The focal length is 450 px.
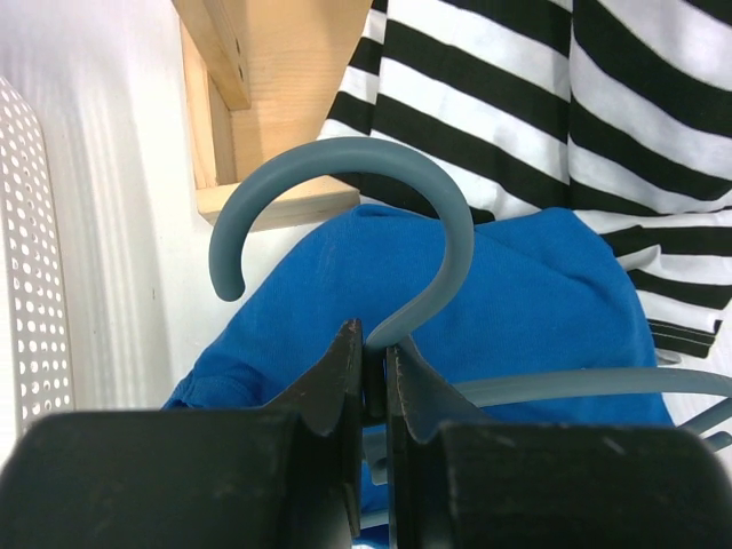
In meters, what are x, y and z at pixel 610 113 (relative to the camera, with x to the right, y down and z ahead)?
(0.115, -0.078, 0.214)

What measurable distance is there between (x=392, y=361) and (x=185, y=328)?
9.45 inches

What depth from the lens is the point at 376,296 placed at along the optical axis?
25.9 centimetres

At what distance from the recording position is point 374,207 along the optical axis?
26.2 cm

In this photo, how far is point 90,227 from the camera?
31.9 cm

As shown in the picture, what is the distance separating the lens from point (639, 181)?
0.235 metres

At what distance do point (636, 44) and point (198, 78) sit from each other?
246 mm

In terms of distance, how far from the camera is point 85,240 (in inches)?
12.47

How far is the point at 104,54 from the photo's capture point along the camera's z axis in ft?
1.139

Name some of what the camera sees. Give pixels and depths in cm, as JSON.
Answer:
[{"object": "curved hook", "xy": [448, 206], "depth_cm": 9.4}]

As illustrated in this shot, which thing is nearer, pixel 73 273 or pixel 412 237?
pixel 412 237

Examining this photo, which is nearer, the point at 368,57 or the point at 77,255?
the point at 368,57

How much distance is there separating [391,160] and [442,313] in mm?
173

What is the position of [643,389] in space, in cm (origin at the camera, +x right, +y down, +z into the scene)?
(9.1, 3.8, 14.8)

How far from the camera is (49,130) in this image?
33.3cm

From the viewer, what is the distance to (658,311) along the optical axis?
28.5cm

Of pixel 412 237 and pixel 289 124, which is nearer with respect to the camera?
pixel 412 237

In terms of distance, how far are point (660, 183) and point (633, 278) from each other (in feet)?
0.216
